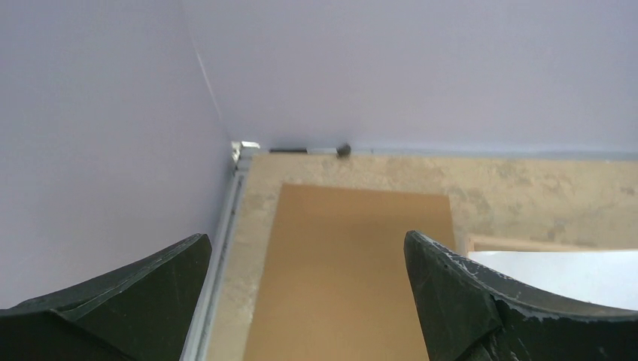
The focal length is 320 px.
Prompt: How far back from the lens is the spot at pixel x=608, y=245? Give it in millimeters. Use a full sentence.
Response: The spot at pixel x=608, y=245 appears at a camera distance of 518 mm.

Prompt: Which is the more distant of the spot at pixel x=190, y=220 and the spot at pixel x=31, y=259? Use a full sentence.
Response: As for the spot at pixel x=190, y=220 and the spot at pixel x=31, y=259, the farther away is the spot at pixel x=190, y=220.

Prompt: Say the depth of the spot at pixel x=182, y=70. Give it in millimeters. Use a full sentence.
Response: The spot at pixel x=182, y=70 sits 478 mm from the camera.

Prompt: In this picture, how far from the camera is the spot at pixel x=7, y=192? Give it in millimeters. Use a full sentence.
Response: The depth at the spot at pixel x=7, y=192 is 231 mm.

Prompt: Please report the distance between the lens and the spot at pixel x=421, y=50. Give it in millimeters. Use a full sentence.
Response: Seen from the camera, the spot at pixel x=421, y=50 lies at a depth of 492 mm.

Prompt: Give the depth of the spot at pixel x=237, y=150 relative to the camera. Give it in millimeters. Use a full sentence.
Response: Looking through the camera, the spot at pixel x=237, y=150 is about 681 mm away.

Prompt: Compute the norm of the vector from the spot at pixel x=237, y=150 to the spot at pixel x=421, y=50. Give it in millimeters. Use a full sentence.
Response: The Euclidean distance from the spot at pixel x=237, y=150 to the spot at pixel x=421, y=50 measures 405 mm.

